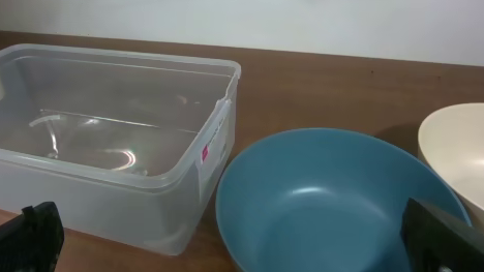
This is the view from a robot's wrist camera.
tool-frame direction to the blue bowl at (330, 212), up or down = down
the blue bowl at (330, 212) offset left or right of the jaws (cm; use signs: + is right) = 9.4
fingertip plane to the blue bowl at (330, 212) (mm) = 157
